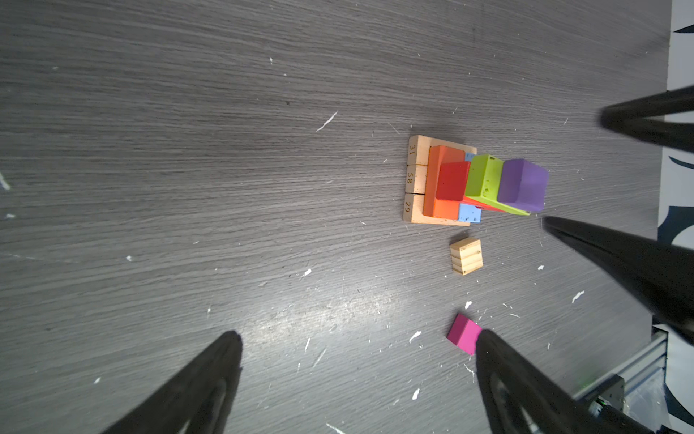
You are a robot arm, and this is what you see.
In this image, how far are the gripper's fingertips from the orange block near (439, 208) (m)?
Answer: 0.152 m.
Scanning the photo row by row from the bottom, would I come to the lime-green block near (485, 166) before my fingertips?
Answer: No.
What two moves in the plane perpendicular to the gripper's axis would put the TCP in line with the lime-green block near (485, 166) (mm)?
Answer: 96 mm right, then 34 mm up.
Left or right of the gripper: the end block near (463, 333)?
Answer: Right.
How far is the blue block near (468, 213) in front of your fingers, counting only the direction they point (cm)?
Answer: 14.1 cm.
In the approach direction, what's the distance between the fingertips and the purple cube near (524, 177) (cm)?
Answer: 9.5 cm.
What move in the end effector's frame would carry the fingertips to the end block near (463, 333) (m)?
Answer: 0.119 m right, then 0.139 m down, then 0.112 m forward.
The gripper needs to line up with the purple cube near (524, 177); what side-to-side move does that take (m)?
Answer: 0.119 m right.
